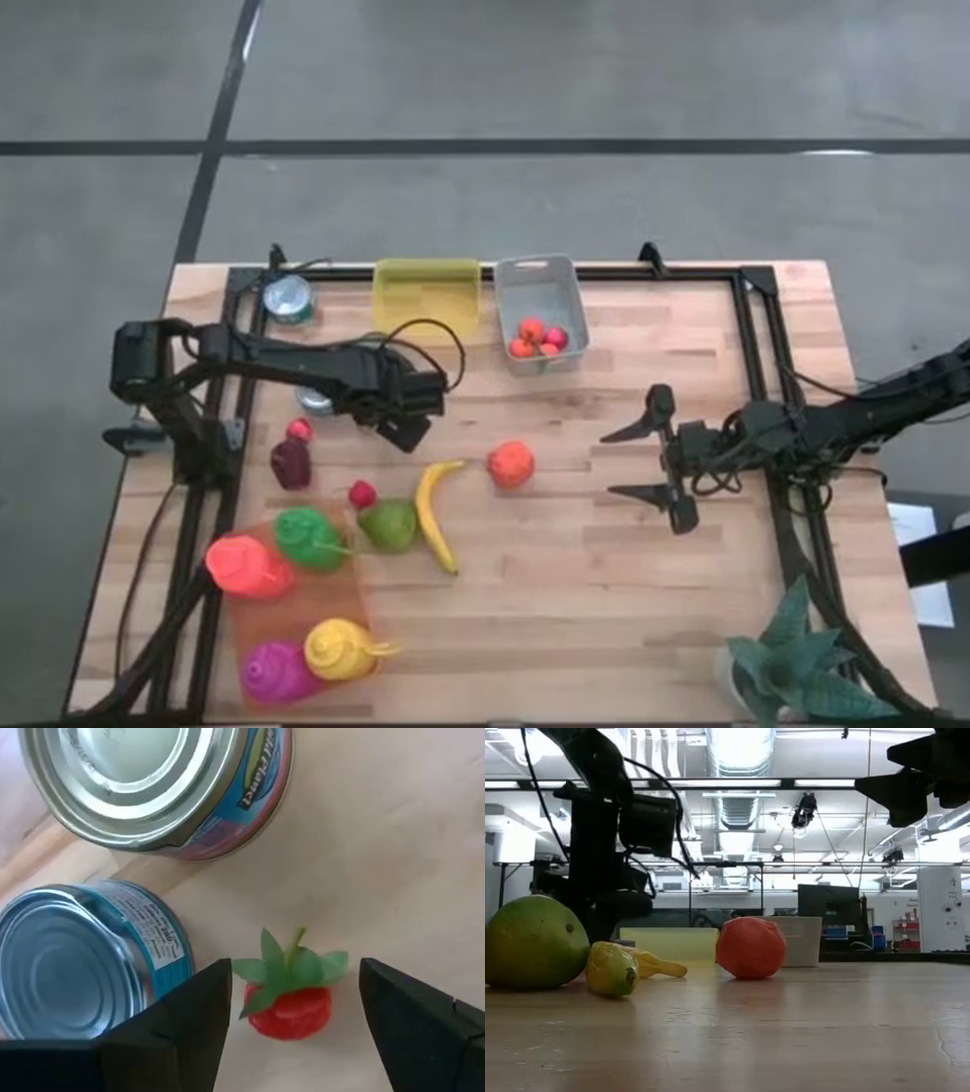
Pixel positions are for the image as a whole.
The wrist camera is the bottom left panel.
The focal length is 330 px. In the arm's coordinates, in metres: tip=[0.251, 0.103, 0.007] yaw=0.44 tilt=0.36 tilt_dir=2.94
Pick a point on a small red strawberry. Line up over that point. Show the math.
Small red strawberry: pixel (288, 1011)
Spot straight below the gripper: (307, 956)
Offset right in the image ≈ -0.005 m
Offset up in the image ≈ -0.020 m
Image right, in the arm's axes = (cos(yaw), sin(yaw)) = (cos(0.44), sin(0.44)) = (0.905, 0.426)
Image up, in the arm's axes = (-sin(yaw), cos(yaw)) = (-0.426, 0.905)
Move = offset right × image right + offset up × image up = -0.005 × (0.905, 0.426) + (-0.020) × (-0.426, 0.905) = (0.004, -0.020) m
Target = tip + move = (0.251, 0.103) + (0.004, -0.020) = (0.255, 0.083) m
Length of the move = √(0.004² + (-0.020)²) = 0.02040 m
Lined up already (within 0.02 m)? 0.02040 ≥ 0.02, so no
